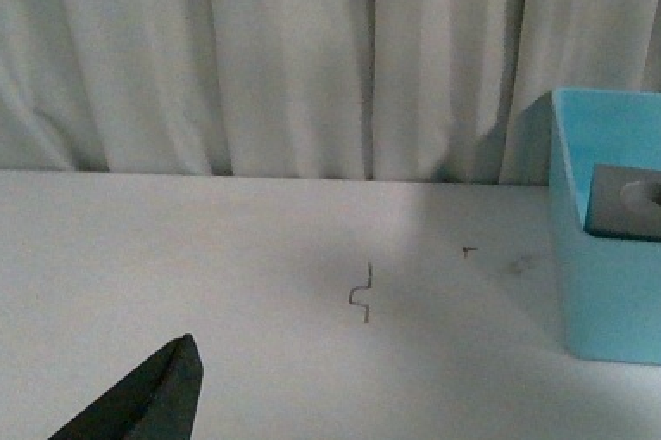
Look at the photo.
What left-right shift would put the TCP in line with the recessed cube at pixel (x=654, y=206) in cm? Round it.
right 17
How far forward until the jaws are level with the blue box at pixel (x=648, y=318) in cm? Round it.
26
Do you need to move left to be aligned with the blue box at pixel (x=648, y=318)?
no
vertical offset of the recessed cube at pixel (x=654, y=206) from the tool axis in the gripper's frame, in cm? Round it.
down 18
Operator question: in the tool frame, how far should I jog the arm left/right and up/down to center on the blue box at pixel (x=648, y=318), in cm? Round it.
right 15 / down 22
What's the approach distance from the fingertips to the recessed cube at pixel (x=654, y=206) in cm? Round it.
34
